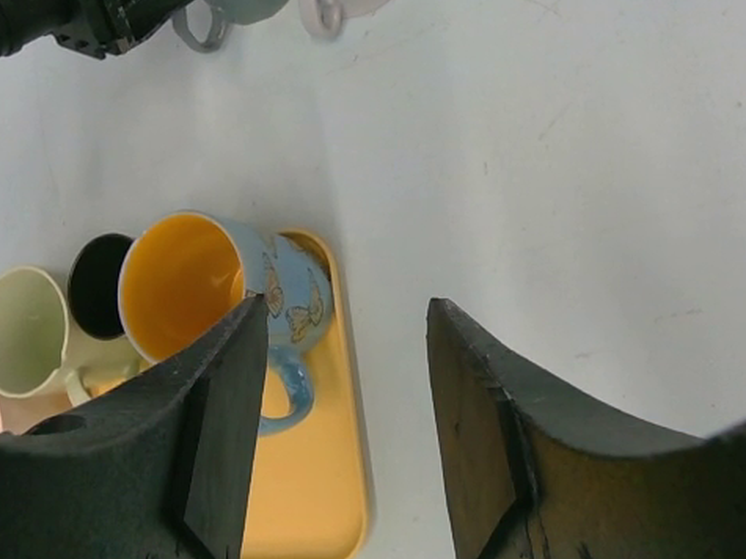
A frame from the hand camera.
Using clock directions with 12 straight ahead, is the light blue mug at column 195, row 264 nearer 3 o'clock or 9 o'clock for someone in front of the camera facing it?
3 o'clock.
Because of the light blue mug, which side of the frame is the risky lane, left or right?
Left.
